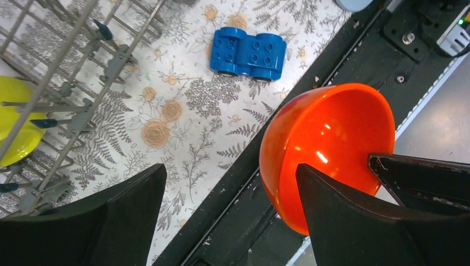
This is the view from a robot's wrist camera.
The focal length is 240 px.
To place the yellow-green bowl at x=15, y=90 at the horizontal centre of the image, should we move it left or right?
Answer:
Right
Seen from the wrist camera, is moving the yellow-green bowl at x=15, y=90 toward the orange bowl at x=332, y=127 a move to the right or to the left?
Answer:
Right
